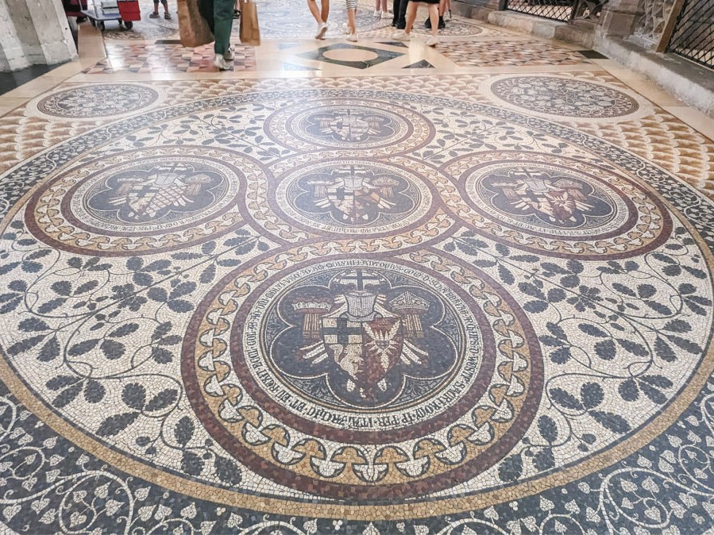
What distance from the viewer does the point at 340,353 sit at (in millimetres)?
1585

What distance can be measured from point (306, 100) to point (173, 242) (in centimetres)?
224

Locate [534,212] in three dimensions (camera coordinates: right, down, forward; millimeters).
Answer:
(966, -300, 2414)

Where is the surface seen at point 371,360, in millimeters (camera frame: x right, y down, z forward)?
(50, 329, 1560)

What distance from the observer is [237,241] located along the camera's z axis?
83.9 inches

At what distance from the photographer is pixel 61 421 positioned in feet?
4.40

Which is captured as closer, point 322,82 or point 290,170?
point 290,170

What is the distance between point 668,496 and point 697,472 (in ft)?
0.45

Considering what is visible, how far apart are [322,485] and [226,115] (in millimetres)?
3098

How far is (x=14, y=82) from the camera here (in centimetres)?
416

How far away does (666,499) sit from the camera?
3.94 ft

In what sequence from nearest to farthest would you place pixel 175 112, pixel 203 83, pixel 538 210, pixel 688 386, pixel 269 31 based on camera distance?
pixel 688 386
pixel 538 210
pixel 175 112
pixel 203 83
pixel 269 31

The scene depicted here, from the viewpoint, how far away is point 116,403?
1400 millimetres

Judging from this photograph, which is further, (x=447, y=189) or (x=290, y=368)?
(x=447, y=189)

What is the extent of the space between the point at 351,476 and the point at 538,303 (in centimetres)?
106

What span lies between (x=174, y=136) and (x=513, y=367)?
2.77 m

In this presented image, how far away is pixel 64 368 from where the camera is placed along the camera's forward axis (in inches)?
59.3

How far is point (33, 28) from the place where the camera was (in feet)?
14.8

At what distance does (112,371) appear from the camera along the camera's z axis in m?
1.50

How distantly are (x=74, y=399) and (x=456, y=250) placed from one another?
5.33ft

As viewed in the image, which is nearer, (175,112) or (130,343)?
(130,343)

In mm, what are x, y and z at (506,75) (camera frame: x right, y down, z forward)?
(1564, -2012, 4652)

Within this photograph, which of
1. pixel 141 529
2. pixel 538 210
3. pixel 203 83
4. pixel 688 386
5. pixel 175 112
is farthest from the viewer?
pixel 203 83
